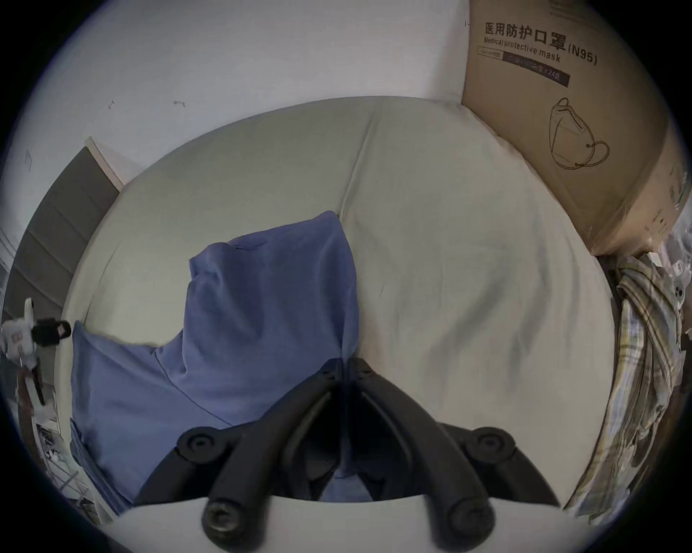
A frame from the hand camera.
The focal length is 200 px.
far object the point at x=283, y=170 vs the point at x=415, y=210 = The point at x=283, y=170
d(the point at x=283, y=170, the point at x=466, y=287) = 0.265 m
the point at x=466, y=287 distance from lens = 0.149 m
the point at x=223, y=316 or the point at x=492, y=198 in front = The point at x=223, y=316
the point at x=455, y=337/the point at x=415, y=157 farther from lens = The point at x=415, y=157
